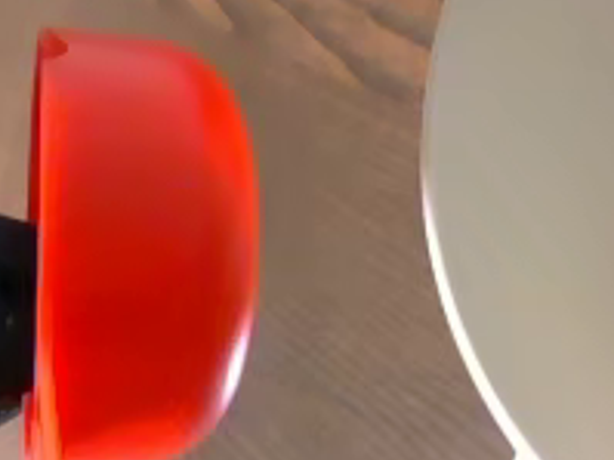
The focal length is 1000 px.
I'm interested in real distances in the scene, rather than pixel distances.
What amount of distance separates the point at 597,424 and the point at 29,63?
41.3cm

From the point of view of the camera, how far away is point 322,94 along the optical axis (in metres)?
0.369

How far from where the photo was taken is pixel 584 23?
212 mm

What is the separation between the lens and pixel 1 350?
150 mm

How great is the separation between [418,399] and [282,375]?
58mm

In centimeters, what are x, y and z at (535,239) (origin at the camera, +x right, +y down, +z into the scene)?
(4.1, 0.2, 20.5)

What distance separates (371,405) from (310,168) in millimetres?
87

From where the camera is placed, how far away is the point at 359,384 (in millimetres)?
340

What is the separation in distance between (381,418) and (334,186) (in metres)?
0.081

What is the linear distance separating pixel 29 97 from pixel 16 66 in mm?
26

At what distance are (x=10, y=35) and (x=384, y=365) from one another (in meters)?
0.324

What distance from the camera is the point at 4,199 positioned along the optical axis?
528 mm

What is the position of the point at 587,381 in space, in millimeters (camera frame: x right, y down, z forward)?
(47, 27, 193)

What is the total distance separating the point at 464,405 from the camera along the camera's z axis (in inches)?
12.24

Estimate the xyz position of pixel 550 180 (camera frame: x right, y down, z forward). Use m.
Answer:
(0.045, -0.009, 0.210)

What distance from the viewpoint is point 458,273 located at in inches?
7.66

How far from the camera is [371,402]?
13.16 inches

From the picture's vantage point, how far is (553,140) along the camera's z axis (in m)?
0.211
